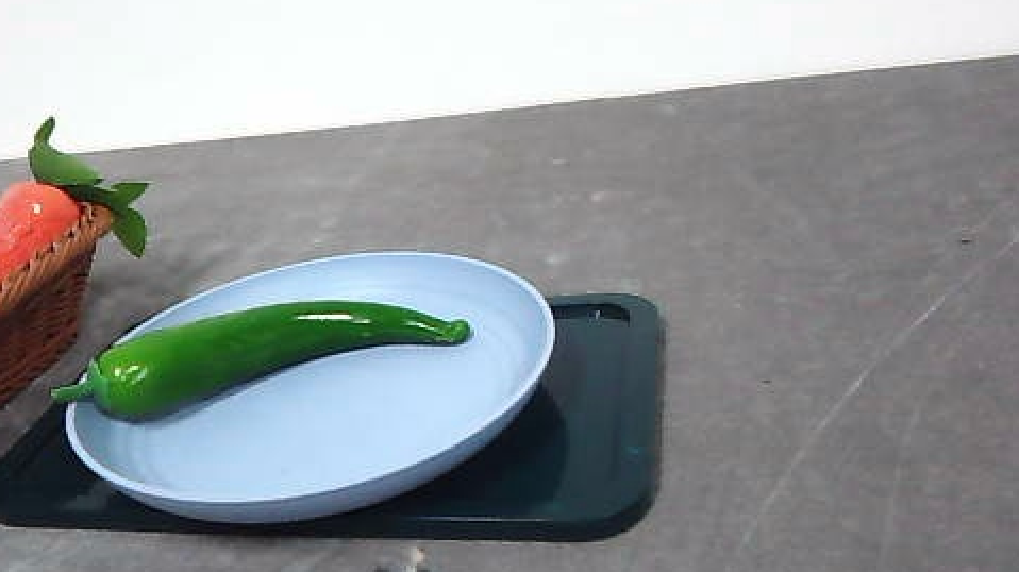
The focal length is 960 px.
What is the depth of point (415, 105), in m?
0.72
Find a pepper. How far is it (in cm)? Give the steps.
Pixel: (260, 347)
Opposite edges: (55, 399), (414, 309)
Apparent span = sqrt((414 - 55)^2 + (399 - 309)^2) = 370 px
Real span ≈ 15.6 cm
Depth = focal length * real span / apparent span = 960 * 15.6 / 370 = 40.5 cm
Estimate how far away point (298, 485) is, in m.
0.36
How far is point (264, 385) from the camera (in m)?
0.42
